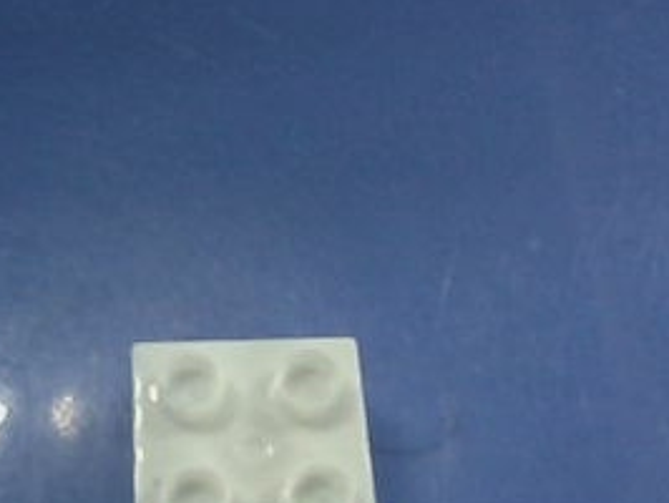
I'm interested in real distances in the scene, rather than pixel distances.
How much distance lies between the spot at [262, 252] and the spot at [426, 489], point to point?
4.7 cm
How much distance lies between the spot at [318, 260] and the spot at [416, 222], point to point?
1.8 cm
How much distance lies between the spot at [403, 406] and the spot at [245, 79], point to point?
6.7 cm
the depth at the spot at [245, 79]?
21.1 cm
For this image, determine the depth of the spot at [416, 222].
20.1 cm
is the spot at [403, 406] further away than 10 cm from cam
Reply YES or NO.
YES
